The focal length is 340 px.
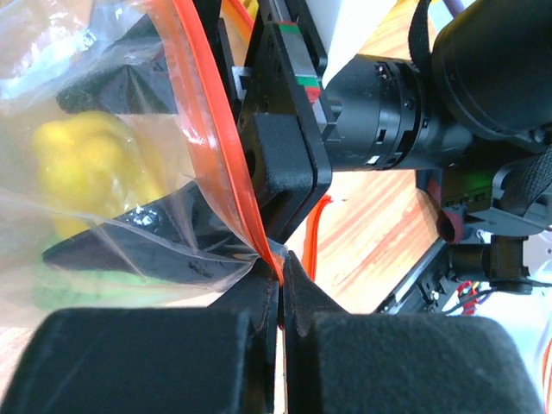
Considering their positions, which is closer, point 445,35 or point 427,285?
point 445,35

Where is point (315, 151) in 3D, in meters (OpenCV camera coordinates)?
(0.009, -0.015, 0.085)

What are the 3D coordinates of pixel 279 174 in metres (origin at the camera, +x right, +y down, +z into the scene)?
(0.000, -0.009, 0.081)

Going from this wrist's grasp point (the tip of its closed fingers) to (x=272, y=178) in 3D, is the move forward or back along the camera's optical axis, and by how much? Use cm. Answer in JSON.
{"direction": "back", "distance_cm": 6.8}

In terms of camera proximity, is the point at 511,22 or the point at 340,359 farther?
the point at 511,22

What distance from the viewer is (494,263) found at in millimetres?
492

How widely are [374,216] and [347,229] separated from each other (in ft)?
0.192

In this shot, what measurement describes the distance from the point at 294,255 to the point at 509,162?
0.119m

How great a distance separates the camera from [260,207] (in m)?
0.099

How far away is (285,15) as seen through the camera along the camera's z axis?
116 mm

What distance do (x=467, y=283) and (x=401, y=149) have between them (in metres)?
0.529

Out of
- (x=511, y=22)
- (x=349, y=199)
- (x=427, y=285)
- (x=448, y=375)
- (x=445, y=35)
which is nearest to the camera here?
(x=448, y=375)

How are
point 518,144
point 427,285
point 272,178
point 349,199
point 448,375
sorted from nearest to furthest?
point 448,375 → point 272,178 → point 518,144 → point 349,199 → point 427,285

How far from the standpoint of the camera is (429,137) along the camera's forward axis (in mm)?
156

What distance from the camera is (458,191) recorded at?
187 mm

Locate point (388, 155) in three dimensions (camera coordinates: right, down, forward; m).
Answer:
(0.050, -0.025, 0.157)

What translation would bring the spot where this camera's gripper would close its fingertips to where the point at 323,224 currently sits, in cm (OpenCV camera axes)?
(5.6, 0.0, 29.1)

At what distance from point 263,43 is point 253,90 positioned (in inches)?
0.72

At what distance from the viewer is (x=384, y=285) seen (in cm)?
48.8

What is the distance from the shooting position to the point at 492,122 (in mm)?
132

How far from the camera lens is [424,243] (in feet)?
1.797

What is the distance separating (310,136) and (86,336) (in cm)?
6.8

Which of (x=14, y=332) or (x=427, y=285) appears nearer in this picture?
(x=14, y=332)

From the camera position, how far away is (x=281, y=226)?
0.103m

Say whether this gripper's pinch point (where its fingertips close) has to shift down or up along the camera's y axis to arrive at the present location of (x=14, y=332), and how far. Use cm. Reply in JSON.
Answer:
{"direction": "down", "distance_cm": 7.8}

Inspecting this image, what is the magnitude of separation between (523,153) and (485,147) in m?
0.020

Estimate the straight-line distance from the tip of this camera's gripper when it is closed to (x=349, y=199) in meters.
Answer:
0.337
